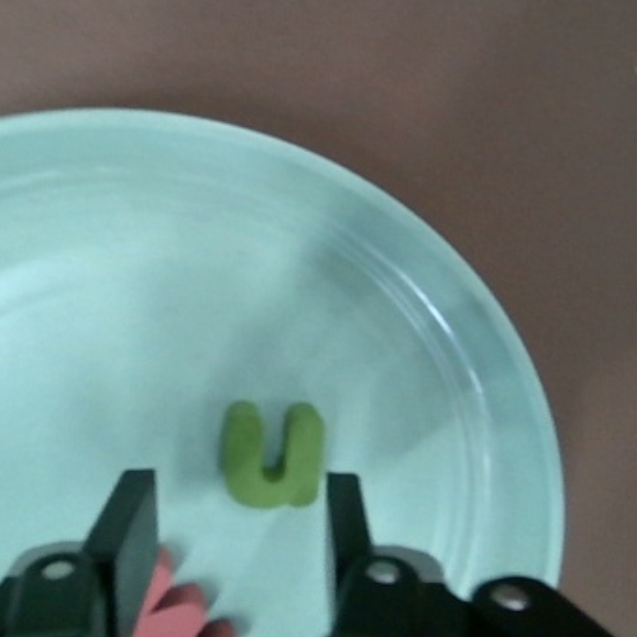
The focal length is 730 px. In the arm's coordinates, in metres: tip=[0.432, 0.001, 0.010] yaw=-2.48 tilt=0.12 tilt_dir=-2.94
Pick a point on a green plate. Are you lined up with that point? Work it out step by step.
Green plate: pixel (21, 310)
Spot straight below the gripper: (241, 494)
Gap right in the picture ≈ -0.048 m
Gap up in the picture ≈ 0.047 m
Picture right, in the arm's axes = (cos(yaw), sin(yaw)) = (cos(-2.48), sin(-2.48)) = (-0.789, -0.614)
Picture up, in the arm's axes = (-sin(yaw), cos(yaw)) = (0.614, -0.789)
Move = gap right × picture right + gap up × picture up = -0.048 × (-0.789, -0.614) + 0.047 × (0.614, -0.789) = (0.067, -0.008) m
Target = tip + move = (0.432, 0.001) + (0.067, -0.008) = (0.499, -0.007) m
Length of the move = √(0.067² + (-0.008)²) = 0.067 m
Lined up (within 0.02 m)? 0.067 ≥ 0.02, so no
